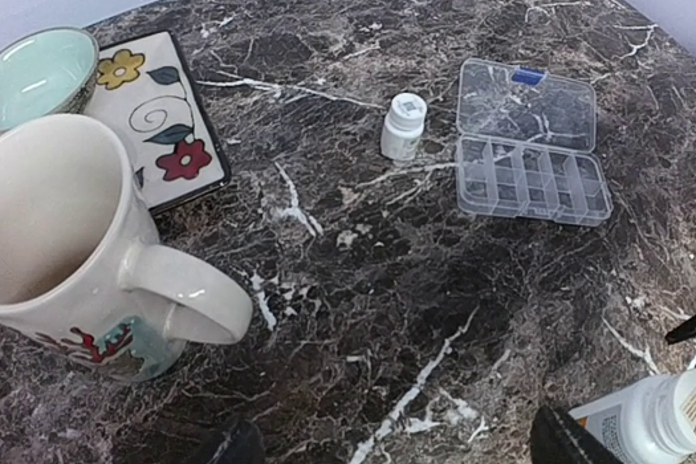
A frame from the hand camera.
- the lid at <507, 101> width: 6.3 cm
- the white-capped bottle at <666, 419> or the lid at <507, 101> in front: the white-capped bottle
